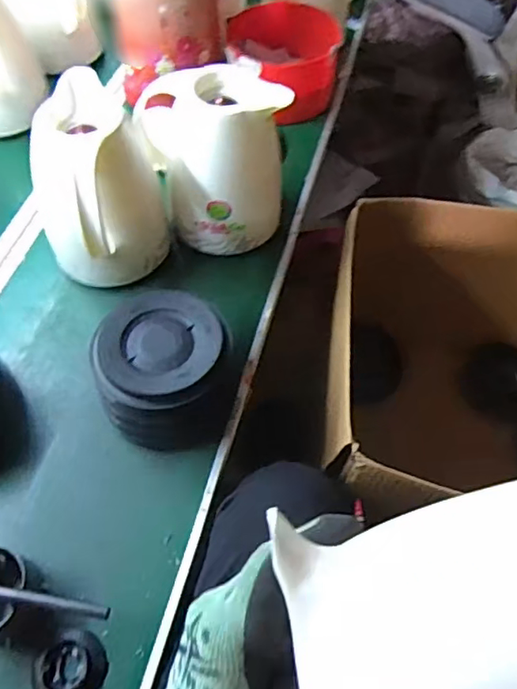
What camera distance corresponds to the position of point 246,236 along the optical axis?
705 millimetres

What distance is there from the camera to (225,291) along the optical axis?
27.77 inches

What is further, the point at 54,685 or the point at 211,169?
the point at 211,169

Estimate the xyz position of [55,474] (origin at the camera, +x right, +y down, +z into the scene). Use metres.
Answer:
(-0.198, 0.127, 0.563)

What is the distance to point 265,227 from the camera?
0.718 metres

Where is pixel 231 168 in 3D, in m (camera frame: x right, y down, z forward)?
(-0.030, -0.195, 0.633)

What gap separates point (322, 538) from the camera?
0.922ft

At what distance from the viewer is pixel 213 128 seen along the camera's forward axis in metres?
0.600

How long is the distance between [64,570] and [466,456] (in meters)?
0.760

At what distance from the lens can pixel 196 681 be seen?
0.859 feet

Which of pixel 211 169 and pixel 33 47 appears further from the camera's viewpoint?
pixel 33 47

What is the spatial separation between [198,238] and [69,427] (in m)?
0.272

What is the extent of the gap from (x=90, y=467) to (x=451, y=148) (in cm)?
151.6

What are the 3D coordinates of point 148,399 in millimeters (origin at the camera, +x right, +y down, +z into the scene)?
(-103, 51, 539)

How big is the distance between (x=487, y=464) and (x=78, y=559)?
29.49 inches

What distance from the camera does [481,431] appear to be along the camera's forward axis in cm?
103.3

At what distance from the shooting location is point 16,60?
30.68 inches

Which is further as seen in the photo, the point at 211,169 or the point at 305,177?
the point at 305,177

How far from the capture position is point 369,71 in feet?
5.159

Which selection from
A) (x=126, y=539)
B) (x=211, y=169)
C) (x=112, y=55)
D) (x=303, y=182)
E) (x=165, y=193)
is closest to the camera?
(x=126, y=539)

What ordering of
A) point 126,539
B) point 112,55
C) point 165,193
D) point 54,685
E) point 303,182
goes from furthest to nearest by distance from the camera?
point 112,55
point 303,182
point 165,193
point 126,539
point 54,685

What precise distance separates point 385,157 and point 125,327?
1.352 m

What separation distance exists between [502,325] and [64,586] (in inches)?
33.57
